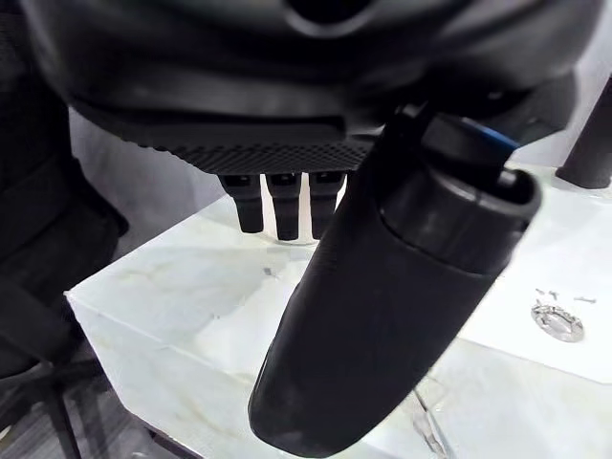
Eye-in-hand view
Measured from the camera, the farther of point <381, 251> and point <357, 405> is point <357, 405>.
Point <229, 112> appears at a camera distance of 5.4 centimetres.
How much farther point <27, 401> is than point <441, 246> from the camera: 76.1 centimetres.
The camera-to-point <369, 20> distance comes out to 3.9 centimetres.
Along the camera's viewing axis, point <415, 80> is 4.8 centimetres out.
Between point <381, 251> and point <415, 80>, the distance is 2.9 centimetres.
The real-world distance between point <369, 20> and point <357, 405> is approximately 7.9 centimetres.
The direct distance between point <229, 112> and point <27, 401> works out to 122.2 centimetres.
